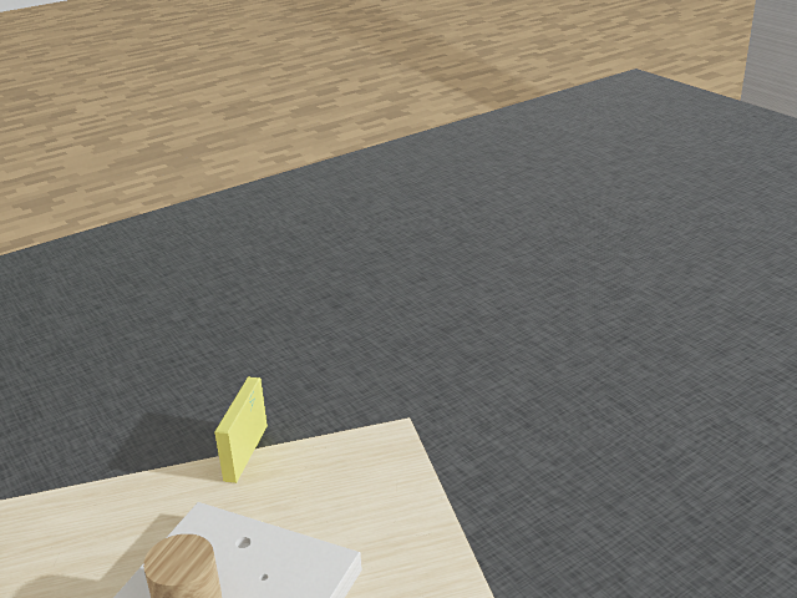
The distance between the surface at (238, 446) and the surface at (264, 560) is 0.096 m.
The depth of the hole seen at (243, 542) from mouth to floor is 0.005 m.
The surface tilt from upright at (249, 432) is 0 degrees.
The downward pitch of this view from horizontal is 31 degrees.
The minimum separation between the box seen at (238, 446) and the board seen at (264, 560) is 0.034 m.
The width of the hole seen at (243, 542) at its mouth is 0.009 m.
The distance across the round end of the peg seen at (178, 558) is 0.036 m.
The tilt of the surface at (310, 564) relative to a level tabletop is 0 degrees.
